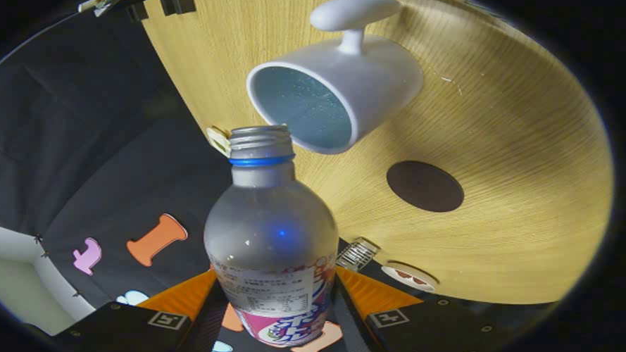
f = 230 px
Of the point at (333, 86) and the point at (134, 238), which is a longer way from the camera? Tell me briefly.

The farther one is the point at (134, 238).

Quick one: depth of the point at (313, 224) (centimetres)? No need to be exact. Tell me briefly.

Approximately 10 cm.

How far back from the lens is the point at (74, 208) (centimetres)? No need to be exact. Tell me briefly.

That's 45 cm.

What is the Euclidean distance between the point at (333, 86) and the point at (313, 224) (centimetres)? No need to be exact. Tell me briefly.

About 6 cm, straight-line.

what's the real distance the point at (151, 134) to the point at (74, 208)
(in centimetres) No need to be exact. Tell me briefly.

It's about 42 cm.

How far away from the viewer does the point at (182, 219) sit (centimetres)? No need to be exact. Tell me briefly.

58 cm.

